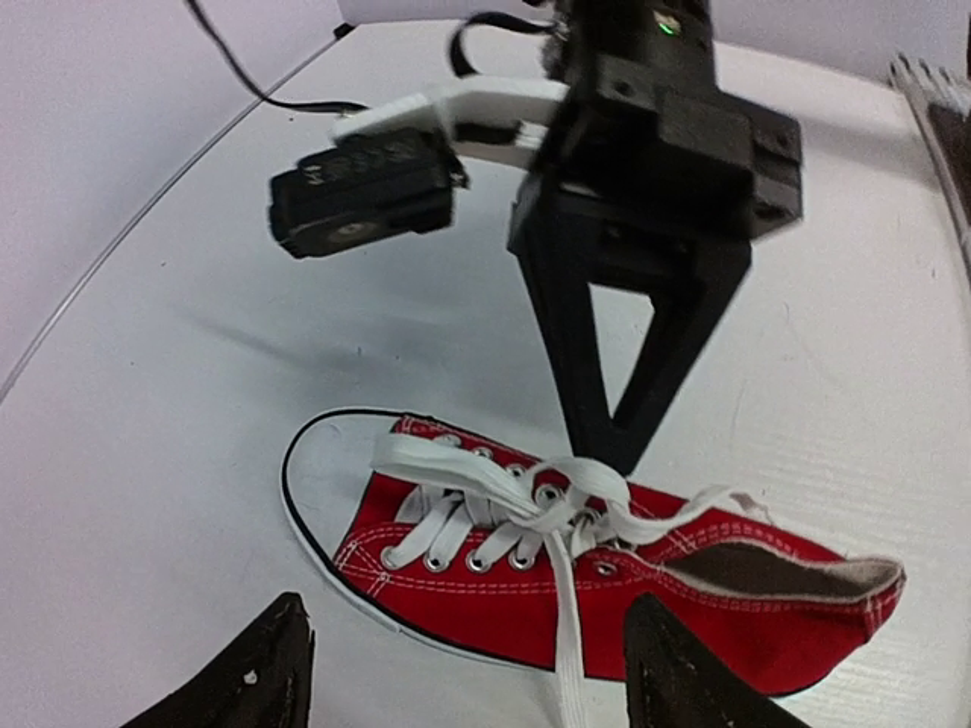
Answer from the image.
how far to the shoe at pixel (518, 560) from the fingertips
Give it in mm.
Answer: approx 90 mm
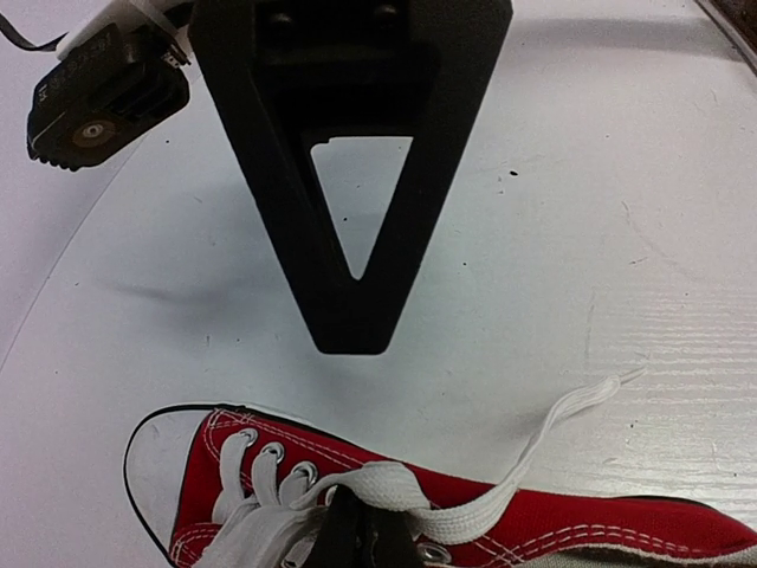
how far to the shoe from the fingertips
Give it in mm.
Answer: approx 58 mm
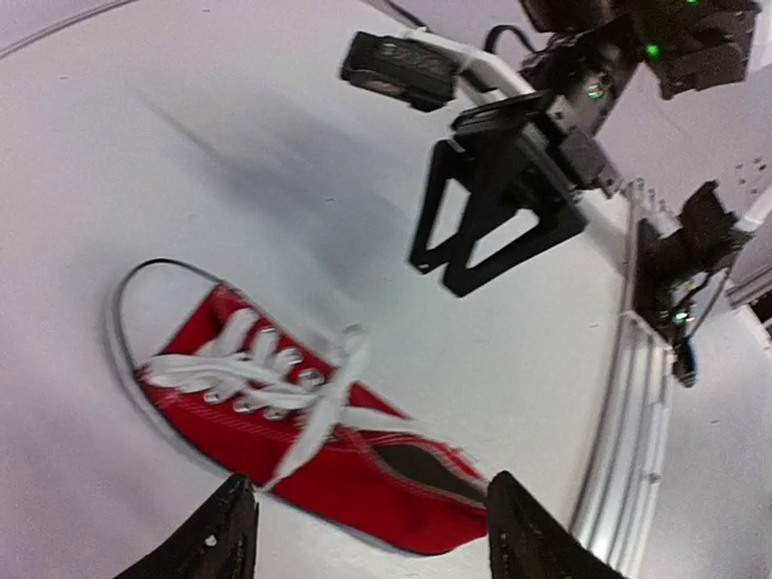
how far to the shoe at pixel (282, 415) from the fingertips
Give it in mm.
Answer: approx 117 mm
